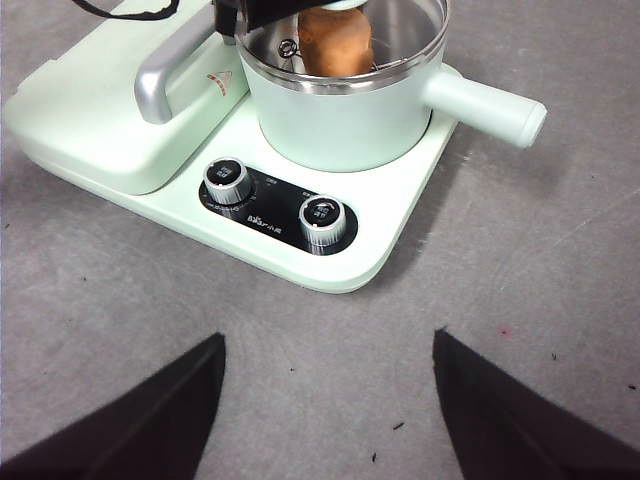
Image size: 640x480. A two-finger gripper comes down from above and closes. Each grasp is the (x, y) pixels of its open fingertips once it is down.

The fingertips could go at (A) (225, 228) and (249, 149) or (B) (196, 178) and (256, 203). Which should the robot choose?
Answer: B

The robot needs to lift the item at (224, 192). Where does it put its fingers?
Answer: [[207, 156], [257, 215]]

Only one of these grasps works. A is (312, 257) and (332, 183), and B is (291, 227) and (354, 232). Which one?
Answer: B

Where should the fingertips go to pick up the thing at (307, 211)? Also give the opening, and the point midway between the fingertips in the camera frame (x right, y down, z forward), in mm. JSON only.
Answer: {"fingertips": [[287, 229], [359, 222]], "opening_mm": 53, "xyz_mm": [-4, -10, 334]}

